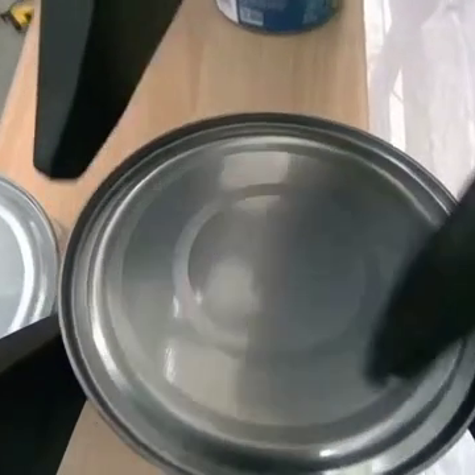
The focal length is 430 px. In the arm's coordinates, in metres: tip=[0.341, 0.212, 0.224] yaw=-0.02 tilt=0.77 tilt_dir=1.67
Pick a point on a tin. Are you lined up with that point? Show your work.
Tin: at (248, 232)
Where the gripper would land if it went straight down: (267, 316)
Offset right in the picture ≈ -0.003 m
Offset up in the picture ≈ 0.013 m
Picture right, in the arm's axes = (cos(yaw), sin(yaw)) = (cos(-0.02), sin(-0.02)) = (1.000, -0.020)
Picture up, in the arm's axes = (-sin(yaw), cos(yaw)) = (0.020, 1.000)
Move = offset right × picture right + offset up × picture up = -0.003 × (1.000, -0.020) + 0.013 × (0.020, 1.000) = (-0.003, 0.013) m
New position = tip + move = (0.341, 0.212) + (-0.003, 0.013) = (0.338, 0.225) m
Distance to move = √((-0.003)² + 0.013²) = 0.013 m
Lined up (within 0.02 m)? 0.013 < 0.02, so yes
